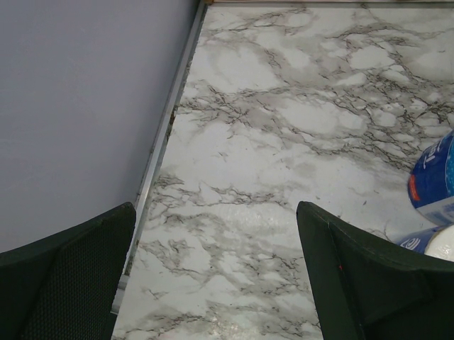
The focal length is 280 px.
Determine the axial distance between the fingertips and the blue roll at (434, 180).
8.8 centimetres
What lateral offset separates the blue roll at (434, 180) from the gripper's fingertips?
right by 21.4 centimetres
